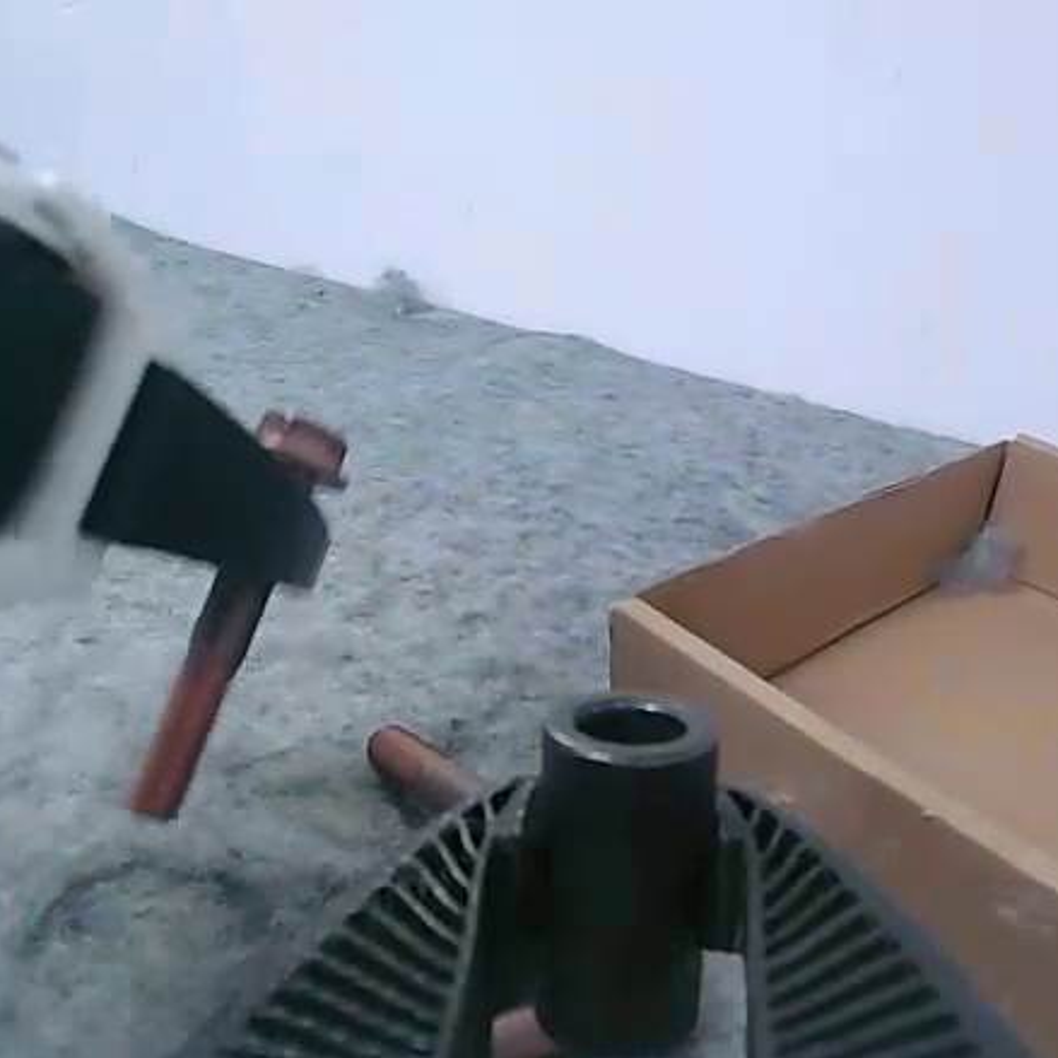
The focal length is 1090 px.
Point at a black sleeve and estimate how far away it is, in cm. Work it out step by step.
Location: (622, 929)
Opposite edges: (524, 877), (719, 877)
Size in the image = 719 - 524 = 195 px
Actual size ≈ 2.1 cm
Distance from the camera = focal length · actual size / size in the image = 1090 · 2.1 / 195 = 11.7 cm
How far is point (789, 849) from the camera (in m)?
0.12
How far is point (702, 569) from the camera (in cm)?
22.2
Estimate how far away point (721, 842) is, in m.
0.12
